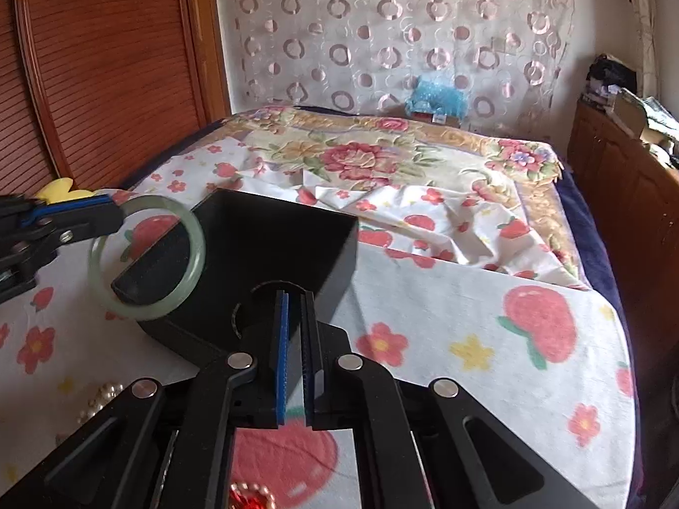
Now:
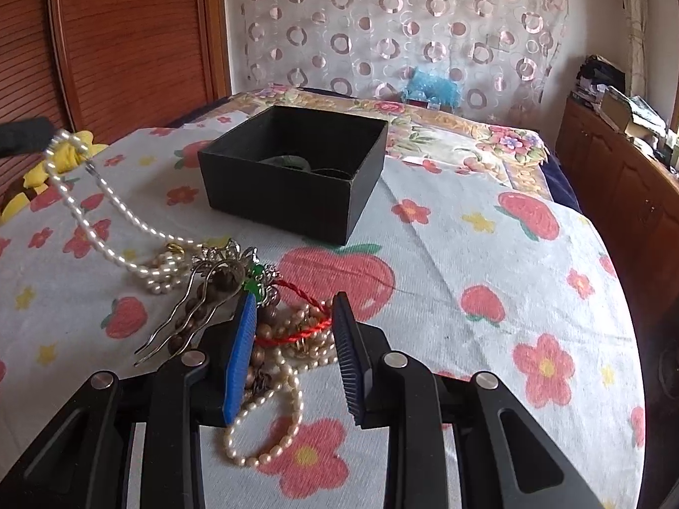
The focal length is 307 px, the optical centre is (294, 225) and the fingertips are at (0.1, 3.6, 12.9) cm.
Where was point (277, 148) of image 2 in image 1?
[233, 239]
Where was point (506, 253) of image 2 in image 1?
[499, 401]
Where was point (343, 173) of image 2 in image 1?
[303, 292]
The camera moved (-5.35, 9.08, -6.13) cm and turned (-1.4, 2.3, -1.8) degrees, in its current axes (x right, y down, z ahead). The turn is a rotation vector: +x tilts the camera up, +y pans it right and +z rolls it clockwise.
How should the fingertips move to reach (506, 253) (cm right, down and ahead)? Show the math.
Match in image 1: (499, 401)
Lens distortion: too large to triangulate
Estimated depth ~ 20.8 cm
Right of the camera ~ 17.5 cm
Down from the camera ~ 2.3 cm
From the fingertips = (right, down, depth) - fingertips = (17.5, 2.3, 20.8) - (0.1, 3.6, 12.9) = (17.4, -1.3, 7.9) cm
If I closed now, would that point be between the fingertips? no
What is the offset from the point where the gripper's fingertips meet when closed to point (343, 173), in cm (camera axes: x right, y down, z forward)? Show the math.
Match in image 1: (303, 292)
Lens distortion: small
Corrected for the turn = (303, 292) rotated by (1.4, -2.3, 1.8) degrees = (289, 284)
Disparity in y = 284 - 173 = 111 px
Pixels from centre = 284 - 225 = 59 px
Depth = (focal length * move down - pixels from centre * move ahead) / disparity = (307 * 9.08 - 59 * (-6.13)) / 111 = (2787.56 - (-361.67)) / 111 = 3149.23 / 111 = 28.4 cm
Right of the camera = (x - centre x) * depth / focal length = (343 - 294) * 28.4 / 307 = 4.5 cm
Down from the camera = (y - centre y) * depth / focal length = (173 - 225) * 28.4 / 307 = -4.8 cm
From the fingertips = (right, down, depth) - fingertips = (4.5, -4.8, 28.4) - (0.1, 3.6, 12.9) = (4.4, -8.4, 15.5) cm
If I closed now, would that point be between the fingertips? no
